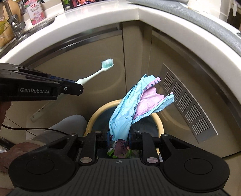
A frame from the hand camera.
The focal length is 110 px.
[request] Guess how far the cabinet doors located at (90,84) is from the lens. In inches, please.
[reply] approximately 15.5 inches
[request] distance from camera to the spot at pixel (207,95), in inches?
[reply] approximately 6.9 inches
[request] Camera distance of the bin located at (158,120), in inches?
[reply] approximately 16.1 inches
[request] Find the distance between the spot at pixel (142,87) and the camera. In inches, please.
[reply] approximately 6.5 inches
[request] Which has the lower depth value, the spot at pixel (119,55) or the spot at pixel (107,83)?
[reply] the spot at pixel (119,55)
[request] What's the range from the camera to the spot at pixel (139,35), in inches?
[reply] approximately 12.2 inches
[request] At what distance from the camera does the spot at pixel (171,97) appear, in inches?
[reply] approximately 5.5 inches
